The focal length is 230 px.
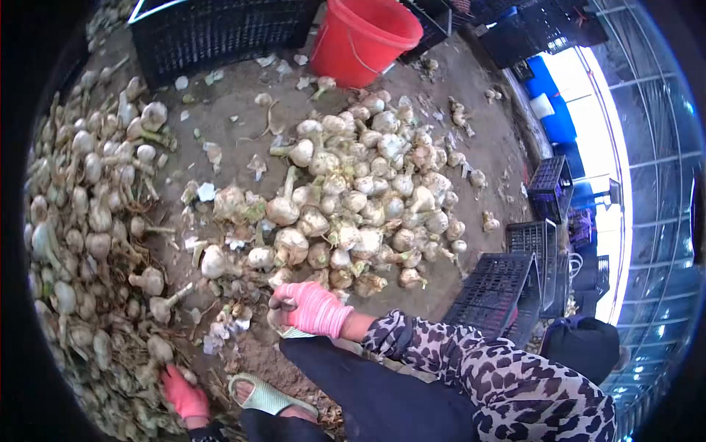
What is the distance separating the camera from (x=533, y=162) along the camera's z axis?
150.6 cm

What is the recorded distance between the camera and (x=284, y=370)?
40.3 cm

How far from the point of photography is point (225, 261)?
0.355 meters

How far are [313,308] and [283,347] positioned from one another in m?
0.100

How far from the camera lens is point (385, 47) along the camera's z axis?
0.423m

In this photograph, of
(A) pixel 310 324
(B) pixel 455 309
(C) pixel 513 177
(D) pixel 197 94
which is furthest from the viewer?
(C) pixel 513 177

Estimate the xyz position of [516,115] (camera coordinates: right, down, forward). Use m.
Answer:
(1.249, -0.846, 1.424)

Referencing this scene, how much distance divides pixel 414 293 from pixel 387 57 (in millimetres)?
653

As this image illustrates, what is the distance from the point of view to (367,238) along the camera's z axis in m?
0.453

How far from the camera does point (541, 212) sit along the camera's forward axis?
4.282 feet

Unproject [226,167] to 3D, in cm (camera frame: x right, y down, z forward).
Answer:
(-28.7, -10.4, 39.2)

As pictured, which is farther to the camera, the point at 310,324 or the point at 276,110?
the point at 276,110

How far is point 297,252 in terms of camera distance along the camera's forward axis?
1.285 ft

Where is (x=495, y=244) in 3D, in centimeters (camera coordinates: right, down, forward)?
(59.7, 12.5, 91.4)

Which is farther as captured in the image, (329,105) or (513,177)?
(513,177)

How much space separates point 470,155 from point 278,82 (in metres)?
0.785

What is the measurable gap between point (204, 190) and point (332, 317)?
344 millimetres

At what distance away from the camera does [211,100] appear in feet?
1.230

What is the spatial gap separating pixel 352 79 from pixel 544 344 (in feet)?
5.727

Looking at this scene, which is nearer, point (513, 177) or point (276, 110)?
point (276, 110)

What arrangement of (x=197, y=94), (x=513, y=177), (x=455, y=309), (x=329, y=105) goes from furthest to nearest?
(x=513, y=177)
(x=455, y=309)
(x=329, y=105)
(x=197, y=94)

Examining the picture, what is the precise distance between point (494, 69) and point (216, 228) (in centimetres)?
205.8

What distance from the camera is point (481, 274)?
742 millimetres
